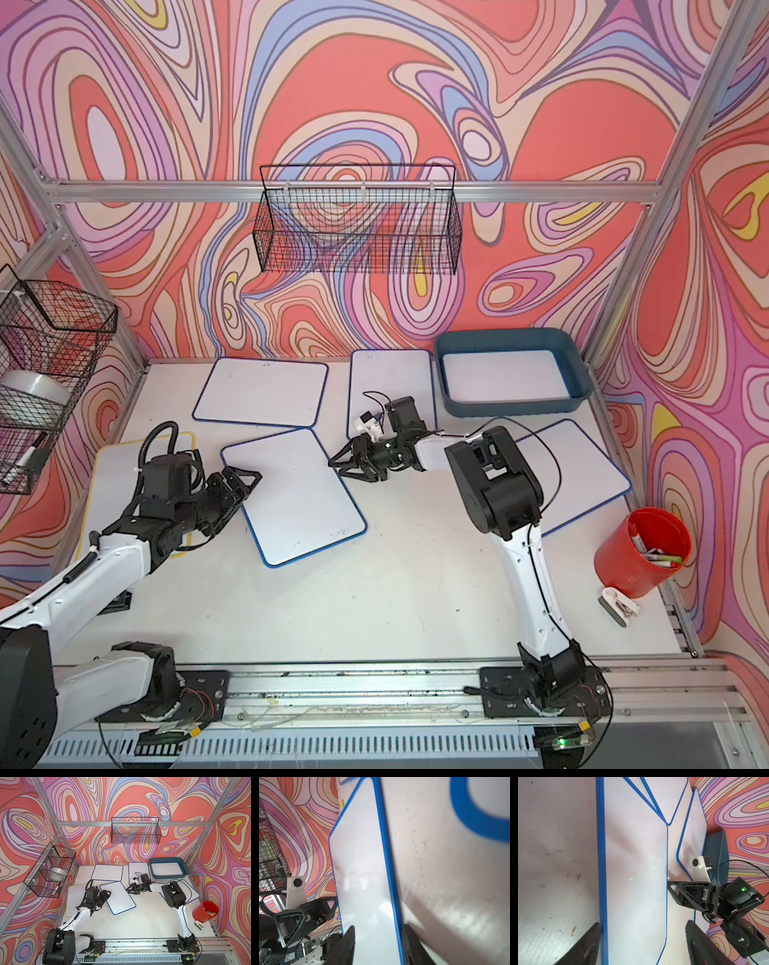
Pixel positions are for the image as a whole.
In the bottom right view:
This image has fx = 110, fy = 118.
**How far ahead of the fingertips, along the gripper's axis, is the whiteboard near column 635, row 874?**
~0.114 meters.

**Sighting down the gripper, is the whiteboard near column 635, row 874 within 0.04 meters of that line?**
Yes.

